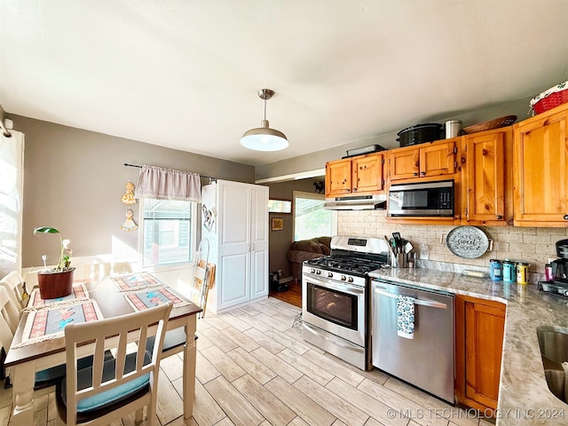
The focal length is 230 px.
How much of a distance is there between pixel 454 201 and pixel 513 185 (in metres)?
0.40

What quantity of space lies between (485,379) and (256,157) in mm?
3857

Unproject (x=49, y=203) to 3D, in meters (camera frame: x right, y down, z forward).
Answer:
(-2.75, -0.11, 2.68)

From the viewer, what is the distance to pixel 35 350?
1.14 metres

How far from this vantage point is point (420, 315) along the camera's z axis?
194 cm

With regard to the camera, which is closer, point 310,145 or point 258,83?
point 258,83

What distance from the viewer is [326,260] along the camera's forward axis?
9.34 ft

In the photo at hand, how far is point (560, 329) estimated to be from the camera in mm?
1180

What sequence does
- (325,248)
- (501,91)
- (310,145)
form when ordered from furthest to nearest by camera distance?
(325,248) > (310,145) > (501,91)

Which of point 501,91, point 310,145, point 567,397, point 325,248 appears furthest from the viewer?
point 325,248

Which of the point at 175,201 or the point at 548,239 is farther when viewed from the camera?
the point at 175,201

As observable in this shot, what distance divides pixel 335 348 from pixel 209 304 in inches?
82.5

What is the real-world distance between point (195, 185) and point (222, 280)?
1592 millimetres

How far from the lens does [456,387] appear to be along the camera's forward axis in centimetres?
182

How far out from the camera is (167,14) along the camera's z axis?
1.22 m

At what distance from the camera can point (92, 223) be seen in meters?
2.96

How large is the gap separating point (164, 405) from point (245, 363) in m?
0.76

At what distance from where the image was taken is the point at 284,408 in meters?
1.80

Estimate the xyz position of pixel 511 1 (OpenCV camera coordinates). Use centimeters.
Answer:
(110, -102, 111)

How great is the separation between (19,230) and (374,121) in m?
3.88

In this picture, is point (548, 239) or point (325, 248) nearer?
point (548, 239)

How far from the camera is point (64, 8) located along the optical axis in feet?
3.94

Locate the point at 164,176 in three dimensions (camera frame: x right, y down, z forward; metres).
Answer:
(-1.79, -0.55, 3.44)
